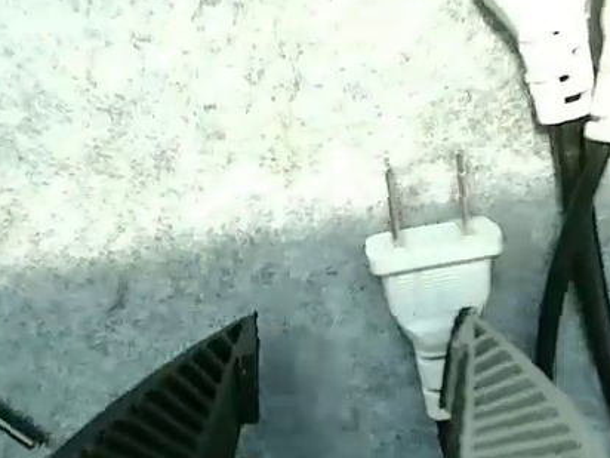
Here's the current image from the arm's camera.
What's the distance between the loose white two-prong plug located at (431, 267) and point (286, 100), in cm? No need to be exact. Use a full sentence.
From the loose white two-prong plug located at (431, 267) to point (286, 100) it is 4cm.
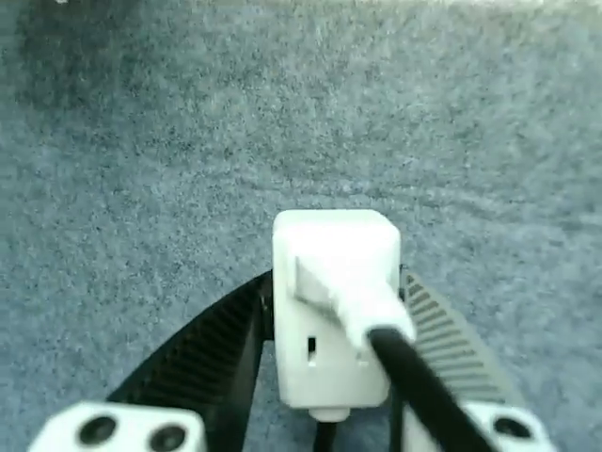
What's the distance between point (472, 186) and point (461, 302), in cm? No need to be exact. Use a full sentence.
From point (472, 186) to point (461, 302) it is 4cm.
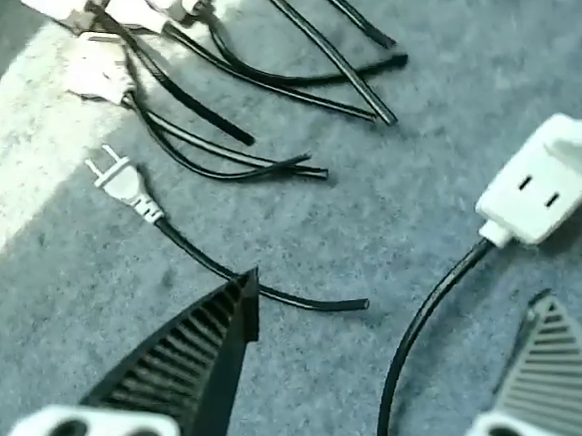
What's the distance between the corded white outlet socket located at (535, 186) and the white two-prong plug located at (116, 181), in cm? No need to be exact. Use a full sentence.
From the corded white outlet socket located at (535, 186) to the white two-prong plug located at (116, 181) it is 20cm.
